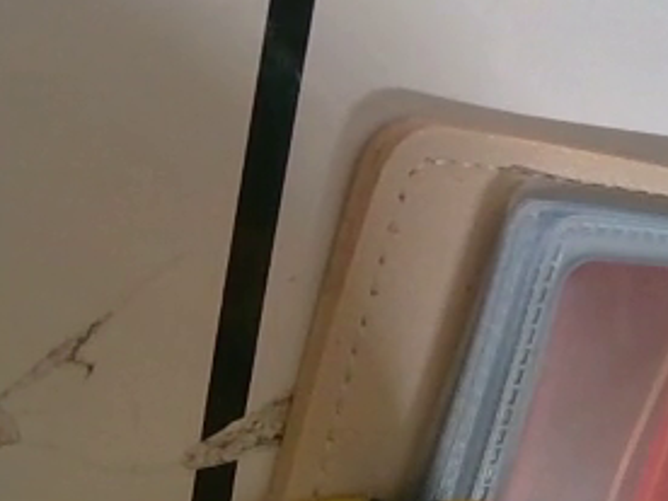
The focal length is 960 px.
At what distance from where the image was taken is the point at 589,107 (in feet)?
0.304

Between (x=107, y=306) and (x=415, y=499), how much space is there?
38 mm

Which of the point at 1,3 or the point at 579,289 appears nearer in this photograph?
the point at 1,3

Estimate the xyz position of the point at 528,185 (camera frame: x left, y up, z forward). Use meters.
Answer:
(-0.018, 0.006, 0.088)

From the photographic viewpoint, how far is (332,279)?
8.5 centimetres

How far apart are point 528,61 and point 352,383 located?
0.111ft

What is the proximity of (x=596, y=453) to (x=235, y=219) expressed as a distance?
4.7 centimetres

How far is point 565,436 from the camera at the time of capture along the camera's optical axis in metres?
0.097

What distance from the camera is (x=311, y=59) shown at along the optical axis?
0.076 metres

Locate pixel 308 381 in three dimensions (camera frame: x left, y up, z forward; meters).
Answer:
(0.002, -0.012, 0.087)

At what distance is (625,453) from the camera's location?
0.332ft

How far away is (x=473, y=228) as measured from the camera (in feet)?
0.288

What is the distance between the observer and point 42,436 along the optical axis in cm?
7.7

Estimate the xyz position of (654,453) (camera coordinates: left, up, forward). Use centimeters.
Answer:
(-3.5, -2.2, 10.3)

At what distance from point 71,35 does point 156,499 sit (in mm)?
41

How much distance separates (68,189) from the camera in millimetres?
71

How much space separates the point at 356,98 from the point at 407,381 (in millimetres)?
28

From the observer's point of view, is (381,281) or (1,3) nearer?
(1,3)

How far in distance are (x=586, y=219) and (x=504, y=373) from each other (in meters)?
0.017

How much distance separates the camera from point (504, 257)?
8.7 cm
